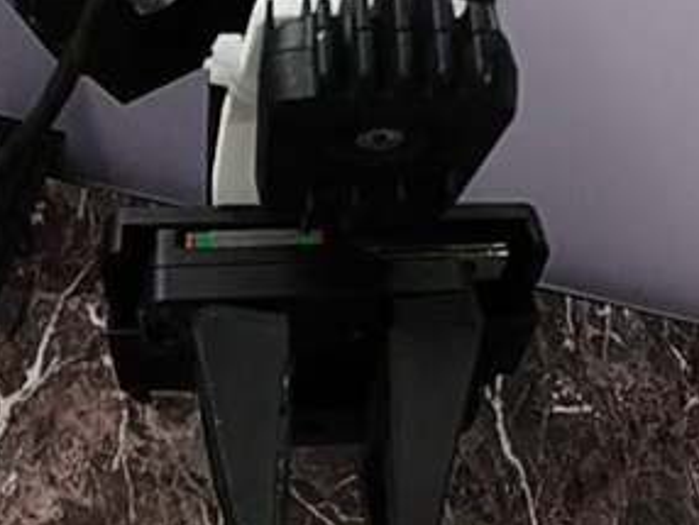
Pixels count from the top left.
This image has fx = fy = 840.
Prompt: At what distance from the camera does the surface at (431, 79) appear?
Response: 10.7 cm.

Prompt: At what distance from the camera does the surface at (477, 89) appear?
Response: 11.0 cm.

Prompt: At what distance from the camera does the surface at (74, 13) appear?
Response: 23.2 cm.

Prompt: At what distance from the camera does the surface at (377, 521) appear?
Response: 16.3 cm.

